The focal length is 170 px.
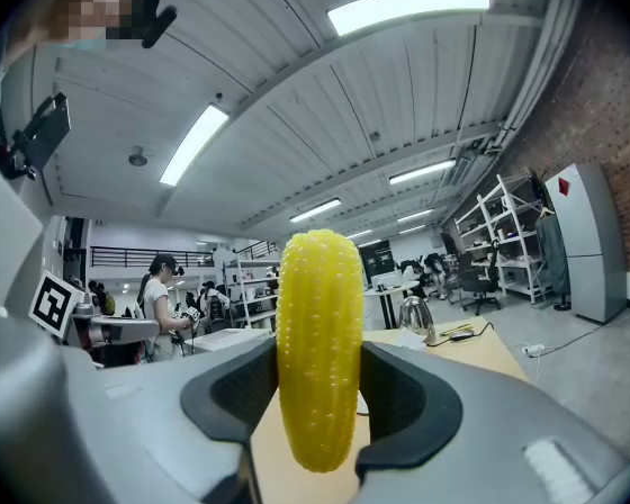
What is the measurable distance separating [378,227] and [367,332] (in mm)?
4615

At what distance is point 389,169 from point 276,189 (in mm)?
2149

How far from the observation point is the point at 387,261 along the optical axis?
17.620 ft

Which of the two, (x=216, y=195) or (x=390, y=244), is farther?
(x=390, y=244)

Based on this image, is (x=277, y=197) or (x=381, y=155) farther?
(x=277, y=197)

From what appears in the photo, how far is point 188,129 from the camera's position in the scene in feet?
4.40

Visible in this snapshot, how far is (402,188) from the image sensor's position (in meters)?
3.75

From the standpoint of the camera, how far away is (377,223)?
5.10 m

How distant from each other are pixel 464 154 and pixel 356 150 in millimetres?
2208

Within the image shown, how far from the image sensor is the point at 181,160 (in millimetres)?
1316

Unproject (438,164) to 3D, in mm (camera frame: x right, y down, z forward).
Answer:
(1981, -1434, 2216)

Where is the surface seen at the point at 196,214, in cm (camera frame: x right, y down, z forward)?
(-237.0, -76.3, 299.0)

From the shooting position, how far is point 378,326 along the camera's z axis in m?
3.08

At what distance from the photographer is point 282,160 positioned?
2.25m

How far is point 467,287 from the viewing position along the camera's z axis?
222.2cm

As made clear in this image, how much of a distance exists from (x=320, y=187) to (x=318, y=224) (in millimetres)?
2003

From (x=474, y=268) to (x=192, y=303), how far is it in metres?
6.16

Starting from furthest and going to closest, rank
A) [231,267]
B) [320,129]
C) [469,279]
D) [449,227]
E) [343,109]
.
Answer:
[449,227], [231,267], [469,279], [320,129], [343,109]

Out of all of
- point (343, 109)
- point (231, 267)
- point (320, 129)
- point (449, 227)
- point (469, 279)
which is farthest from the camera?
point (449, 227)

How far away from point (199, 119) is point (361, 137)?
1939 mm

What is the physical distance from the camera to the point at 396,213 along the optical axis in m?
4.82

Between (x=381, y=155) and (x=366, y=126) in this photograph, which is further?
(x=381, y=155)

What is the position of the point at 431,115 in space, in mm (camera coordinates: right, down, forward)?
(1530, -1845, 1631)
